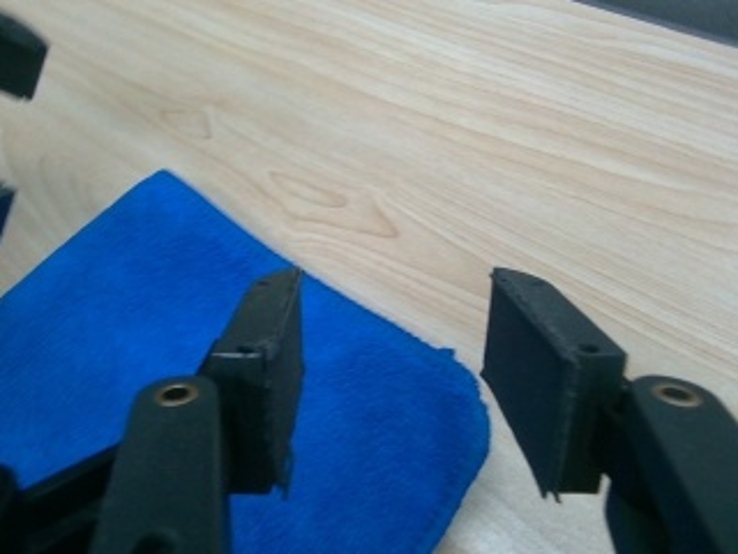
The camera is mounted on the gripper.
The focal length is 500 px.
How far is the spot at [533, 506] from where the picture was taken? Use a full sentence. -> Measured from the camera, the spot at [533, 506] is 13.9cm away.
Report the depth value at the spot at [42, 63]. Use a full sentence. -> The z-distance from the camera to the spot at [42, 63] is 16.0cm.
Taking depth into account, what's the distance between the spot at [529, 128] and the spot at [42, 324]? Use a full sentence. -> The distance from the spot at [529, 128] to the spot at [42, 324] is 20.6cm.
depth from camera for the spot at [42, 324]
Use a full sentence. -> The camera is separated from the spot at [42, 324] by 16.9cm.
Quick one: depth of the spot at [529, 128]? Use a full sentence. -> Seen from the camera, the spot at [529, 128] lies at a depth of 22.1cm.
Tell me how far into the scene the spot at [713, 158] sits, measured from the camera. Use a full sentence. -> The spot at [713, 158] is at a depth of 20.9cm.
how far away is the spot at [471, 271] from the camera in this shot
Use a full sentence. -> The camera sees the spot at [471, 271] at a depth of 18.1cm.
